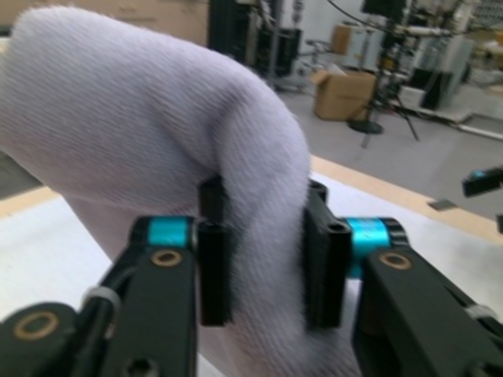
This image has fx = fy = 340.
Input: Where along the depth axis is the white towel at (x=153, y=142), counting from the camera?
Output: About 8.8 cm.
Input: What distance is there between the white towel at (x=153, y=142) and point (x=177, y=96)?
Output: About 1.3 cm.
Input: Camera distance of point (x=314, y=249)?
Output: About 7.9 cm.
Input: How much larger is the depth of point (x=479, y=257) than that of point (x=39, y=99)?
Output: About 34.9 cm.
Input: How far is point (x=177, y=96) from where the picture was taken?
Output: About 8.5 cm.
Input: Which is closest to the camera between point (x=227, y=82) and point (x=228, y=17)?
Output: Point (x=227, y=82).
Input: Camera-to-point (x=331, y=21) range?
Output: About 436.7 cm.
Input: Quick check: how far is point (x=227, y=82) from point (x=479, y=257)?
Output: About 45.9 cm.
